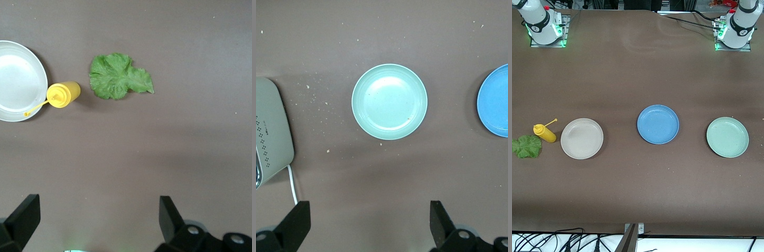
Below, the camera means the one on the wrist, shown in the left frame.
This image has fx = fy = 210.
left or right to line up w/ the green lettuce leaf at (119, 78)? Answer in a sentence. Relative to the end effector, the green lettuce leaf at (119, 78) falls on the right.
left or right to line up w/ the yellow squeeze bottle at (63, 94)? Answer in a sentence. Relative to the end effector, the yellow squeeze bottle at (63, 94) falls on the left.
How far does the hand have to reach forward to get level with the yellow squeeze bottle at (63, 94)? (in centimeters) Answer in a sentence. The fingertips would come level with the yellow squeeze bottle at (63, 94) after a forward move of 23.7 centimeters.
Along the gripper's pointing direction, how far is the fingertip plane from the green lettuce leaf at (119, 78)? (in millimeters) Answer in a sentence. The fingertips would come level with the green lettuce leaf at (119, 78) after a forward move of 366 millimeters.
